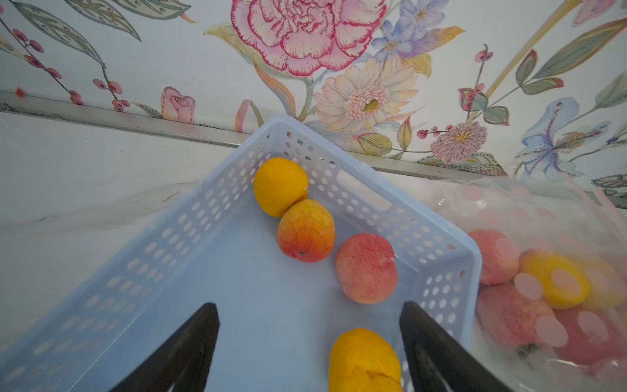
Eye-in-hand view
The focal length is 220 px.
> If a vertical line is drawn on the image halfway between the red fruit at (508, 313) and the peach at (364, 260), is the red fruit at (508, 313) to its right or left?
right
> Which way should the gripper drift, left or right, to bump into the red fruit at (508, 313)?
right
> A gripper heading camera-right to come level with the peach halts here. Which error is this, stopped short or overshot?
stopped short
